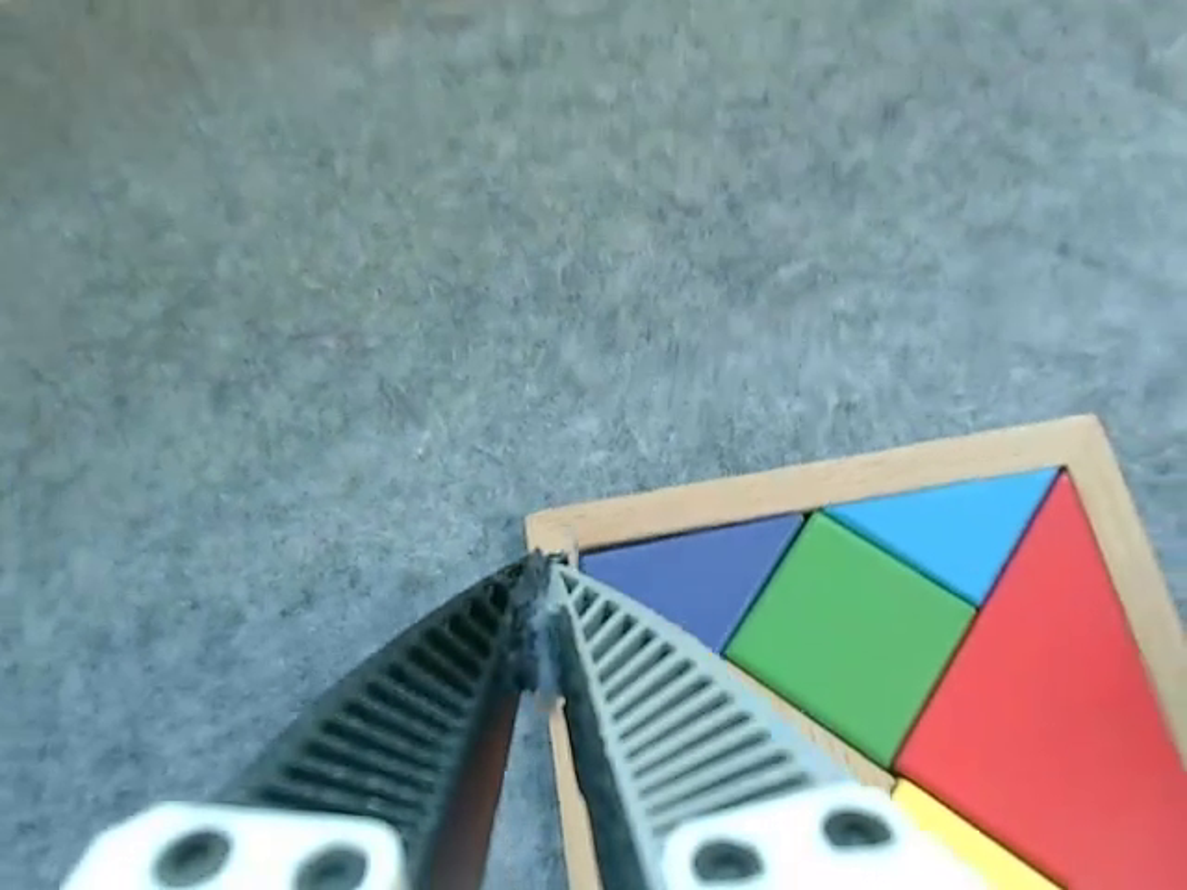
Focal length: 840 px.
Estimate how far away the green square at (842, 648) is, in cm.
16.5
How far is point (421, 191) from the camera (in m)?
0.228
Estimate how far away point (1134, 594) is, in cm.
16.1
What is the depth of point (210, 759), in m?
0.177
